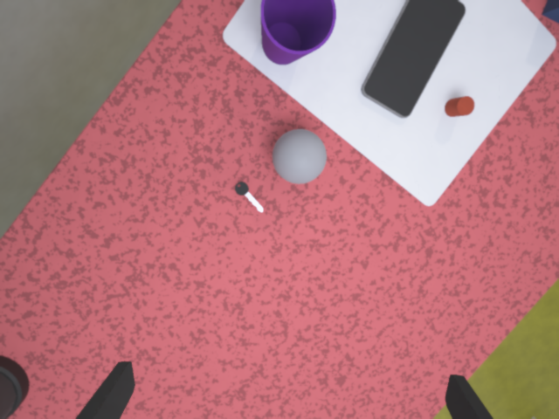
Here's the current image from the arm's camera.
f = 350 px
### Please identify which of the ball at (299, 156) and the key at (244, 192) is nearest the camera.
The ball

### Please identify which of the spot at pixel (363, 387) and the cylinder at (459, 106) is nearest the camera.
The cylinder at (459, 106)

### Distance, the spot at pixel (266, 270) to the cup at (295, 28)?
About 0.315 metres

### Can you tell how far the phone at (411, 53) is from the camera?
About 0.450 metres

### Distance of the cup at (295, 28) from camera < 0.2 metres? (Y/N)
N

